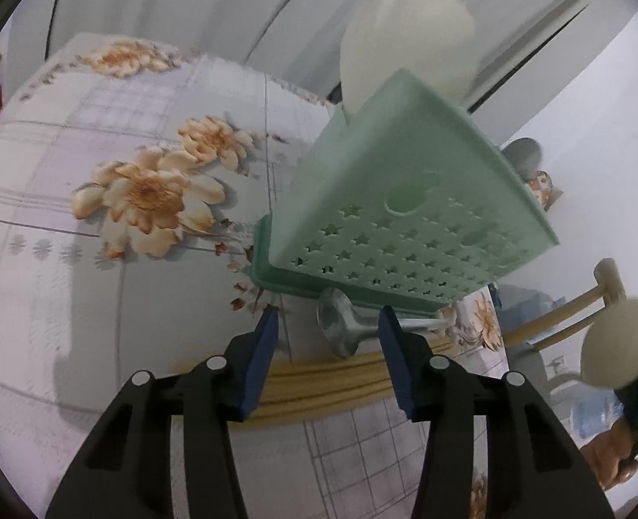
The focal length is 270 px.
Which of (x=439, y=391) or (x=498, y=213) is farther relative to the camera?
(x=498, y=213)

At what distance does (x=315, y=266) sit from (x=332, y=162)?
65 millimetres

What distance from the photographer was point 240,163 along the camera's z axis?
0.679ft

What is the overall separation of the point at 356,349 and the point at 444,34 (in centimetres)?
17.8

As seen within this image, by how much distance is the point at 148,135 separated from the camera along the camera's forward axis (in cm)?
16.5

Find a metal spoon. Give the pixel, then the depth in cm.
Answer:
(339, 329), 16.1 cm

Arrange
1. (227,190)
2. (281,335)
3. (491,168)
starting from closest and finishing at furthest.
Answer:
(491,168), (281,335), (227,190)

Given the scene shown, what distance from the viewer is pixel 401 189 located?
0.10 meters

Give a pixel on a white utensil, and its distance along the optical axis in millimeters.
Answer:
[406,29], 61 millimeters

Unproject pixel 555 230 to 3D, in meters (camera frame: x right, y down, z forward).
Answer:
(1.447, -0.155, 1.128)

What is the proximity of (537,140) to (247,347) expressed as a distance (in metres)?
1.59

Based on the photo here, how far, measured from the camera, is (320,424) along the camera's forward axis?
13.5 centimetres

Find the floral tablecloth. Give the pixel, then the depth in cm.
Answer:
[113,318], 10.4 cm

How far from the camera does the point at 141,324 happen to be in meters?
0.11

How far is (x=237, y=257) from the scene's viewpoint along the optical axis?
0.16m

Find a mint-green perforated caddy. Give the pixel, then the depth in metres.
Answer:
(406,215), 0.114 metres

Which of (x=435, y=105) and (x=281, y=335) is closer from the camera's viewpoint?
(x=435, y=105)

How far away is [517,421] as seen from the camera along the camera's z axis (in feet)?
0.15

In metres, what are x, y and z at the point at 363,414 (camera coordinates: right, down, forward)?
(0.029, 0.103, 0.152)

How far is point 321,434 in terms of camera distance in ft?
0.43

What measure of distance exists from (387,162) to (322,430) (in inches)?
5.74
